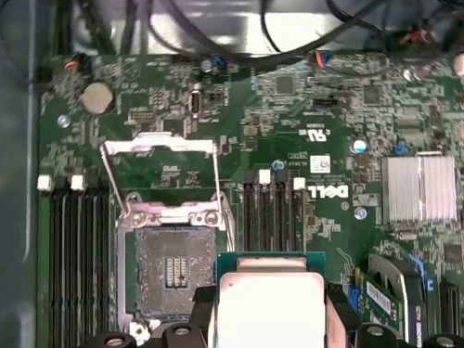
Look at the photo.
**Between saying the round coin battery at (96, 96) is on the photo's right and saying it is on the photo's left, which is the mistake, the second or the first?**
the first

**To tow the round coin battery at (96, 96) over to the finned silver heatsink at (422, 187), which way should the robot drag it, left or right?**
right

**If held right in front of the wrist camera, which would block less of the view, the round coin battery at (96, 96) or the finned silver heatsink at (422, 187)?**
the round coin battery

